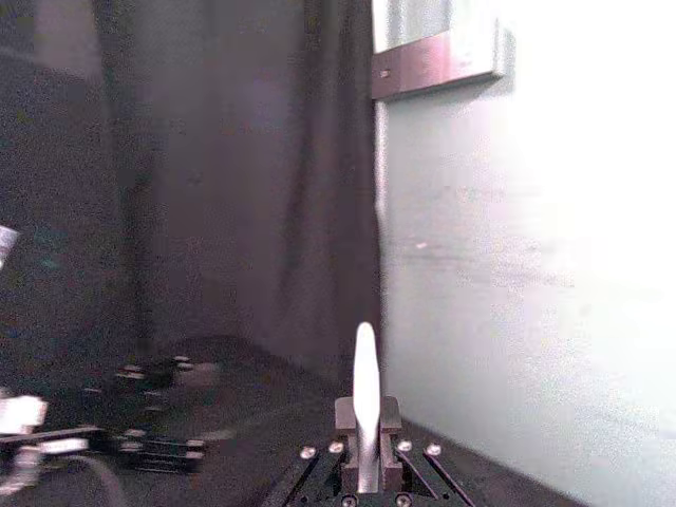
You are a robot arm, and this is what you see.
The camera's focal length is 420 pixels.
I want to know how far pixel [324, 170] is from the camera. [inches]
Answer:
33.8 inches
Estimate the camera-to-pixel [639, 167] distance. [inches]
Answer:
22.4 inches
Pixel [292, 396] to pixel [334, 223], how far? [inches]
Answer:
15.8 inches
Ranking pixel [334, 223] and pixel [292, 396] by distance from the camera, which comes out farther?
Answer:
Pixel [334, 223]
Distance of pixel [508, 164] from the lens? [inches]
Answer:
27.5 inches
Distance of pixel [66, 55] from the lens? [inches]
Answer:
24.5 inches
